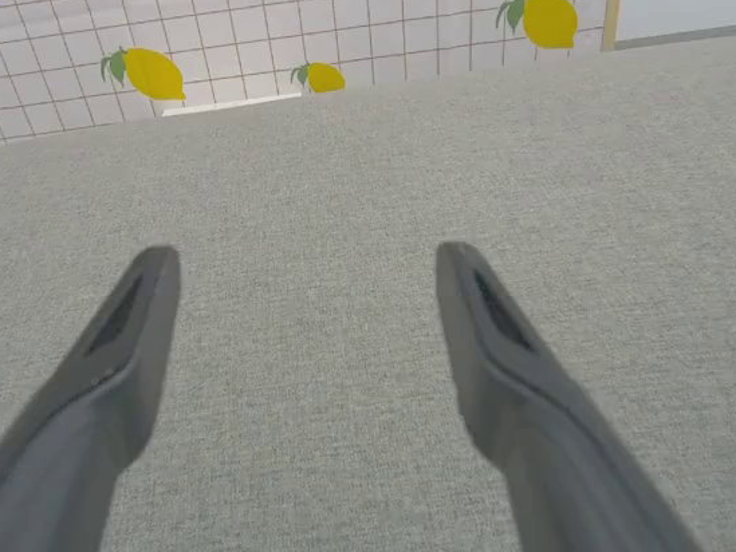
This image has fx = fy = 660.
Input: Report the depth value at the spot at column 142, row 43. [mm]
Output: It's about 861 mm away.
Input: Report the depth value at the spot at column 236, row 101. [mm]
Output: It's about 938 mm away.
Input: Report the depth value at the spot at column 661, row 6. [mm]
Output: It's about 1114 mm away.
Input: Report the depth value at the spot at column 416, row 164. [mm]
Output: It's about 359 mm away.
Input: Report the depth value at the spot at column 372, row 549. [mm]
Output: It's about 208 mm away.
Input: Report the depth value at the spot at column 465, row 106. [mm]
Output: It's about 417 mm away.
